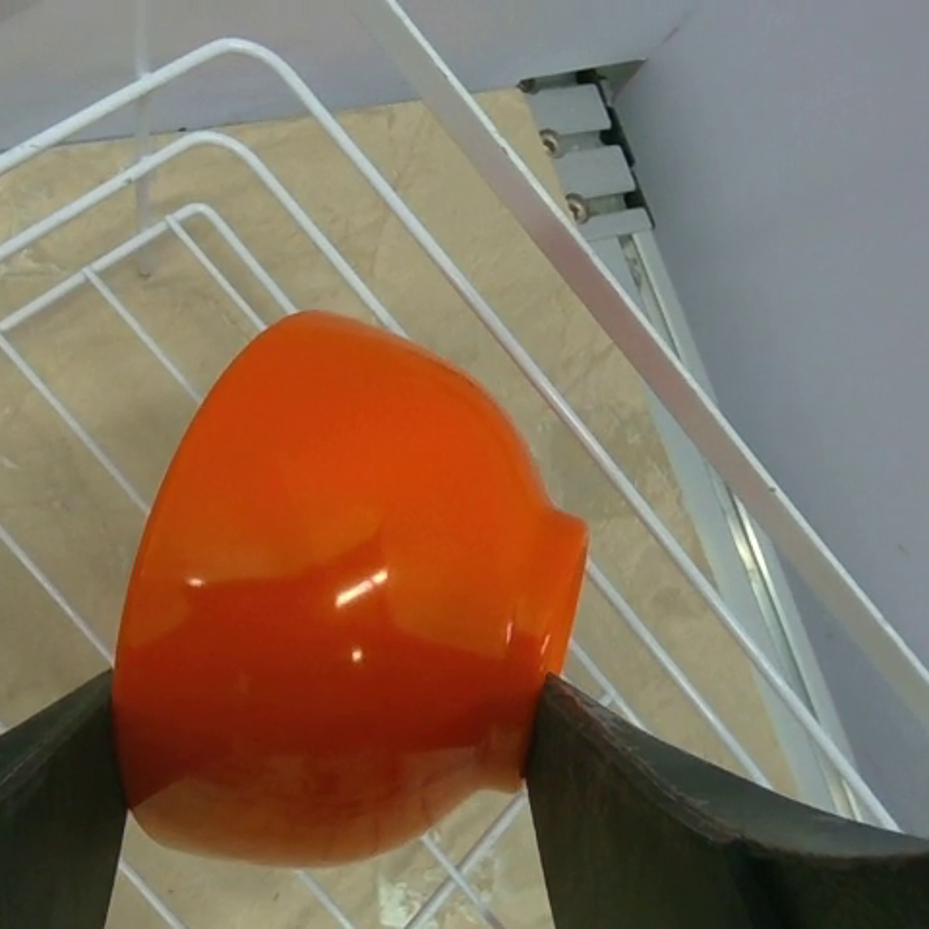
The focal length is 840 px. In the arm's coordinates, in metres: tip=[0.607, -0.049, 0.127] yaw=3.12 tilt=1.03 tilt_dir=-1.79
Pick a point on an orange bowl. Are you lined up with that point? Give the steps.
Orange bowl: pixel (360, 560)
Spot straight below the gripper: (330, 681)
Error right in the image ≈ -0.005 m, ignoring height (the point only appears right of the landing spot because of the viewpoint)
Error up in the image ≈ 0.016 m
Image right, in the arm's axes = (cos(yaw), sin(yaw)) = (cos(3.12), sin(3.12)) = (-1.000, 0.022)
Image up, in the arm's axes = (-sin(yaw), cos(yaw)) = (-0.022, -1.000)
Move = error right × image right + error up × image up = -0.005 × (-1.000, 0.022) + 0.016 × (-0.022, -1.000) = (0.005, -0.016) m
Goal = tip + move = (0.607, -0.049) + (0.005, -0.016) = (0.612, -0.065) m
Distance to move = √(0.005² + (-0.016)²) = 0.017 m
Lined up (within 0.02 m)? 0.017 < 0.02, so yes
